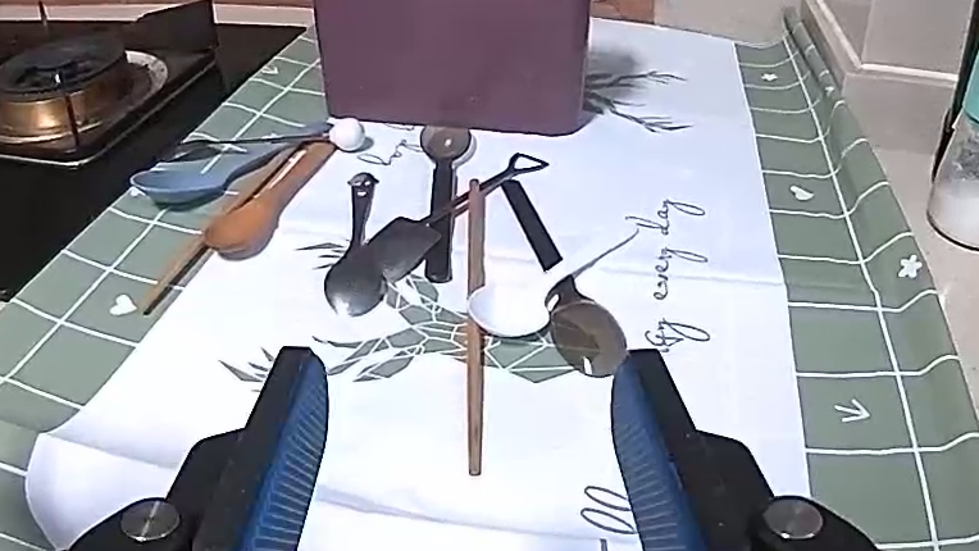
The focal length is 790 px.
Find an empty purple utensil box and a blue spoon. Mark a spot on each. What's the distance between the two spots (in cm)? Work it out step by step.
Empty purple utensil box: at (454, 40), depth ≈ 50.9 cm
Blue spoon: at (191, 181), depth ≈ 46.9 cm
Offset across the image ≈ 18.6 cm
Depth offset = 50.9 − 46.9 = 4.0 cm
Straight-line distance = √(offset across the image² + depth offset²) = √(18.6² + 4.0²) = 19.0 cm
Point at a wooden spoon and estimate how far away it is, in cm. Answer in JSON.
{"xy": [251, 215], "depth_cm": 42.8}
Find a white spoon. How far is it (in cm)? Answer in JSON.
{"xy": [511, 312], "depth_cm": 36.2}
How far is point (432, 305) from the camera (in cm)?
37.6
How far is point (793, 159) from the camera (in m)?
0.50
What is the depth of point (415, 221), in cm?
42.7
